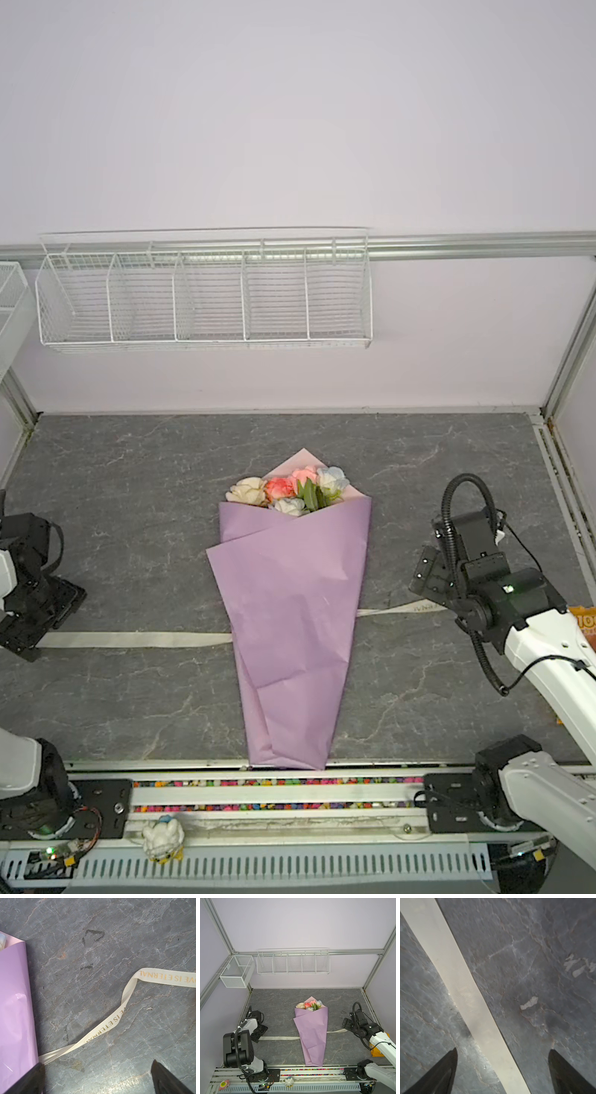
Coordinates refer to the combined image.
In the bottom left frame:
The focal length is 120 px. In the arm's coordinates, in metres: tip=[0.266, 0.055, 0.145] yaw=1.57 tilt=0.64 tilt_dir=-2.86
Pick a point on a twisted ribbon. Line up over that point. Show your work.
Twisted ribbon: at (110, 1025)
Spot straight below the gripper: (111, 1040)
Offset right in the picture ≈ 0.000 m
Offset up in the picture ≈ 0.026 m
Picture right, in the arm's axes = (cos(yaw), sin(yaw)) = (cos(1.57), sin(1.57)) = (0.001, 1.000)
Picture up, in the arm's axes = (-sin(yaw), cos(yaw)) = (-1.000, 0.001)
Move = offset right · picture right + offset up · picture up = 0.000 · (0.001, 1.000) + 0.026 · (-1.000, 0.001) = (-0.026, 0.000) m
Target = tip + move = (0.266, 0.055) + (-0.026, 0.000) = (0.240, 0.055) m
Distance to move = √((-0.026)² + 0.000²) = 0.026 m
Lined up already (within 0.02 m)? 0.026 ≥ 0.02, so no
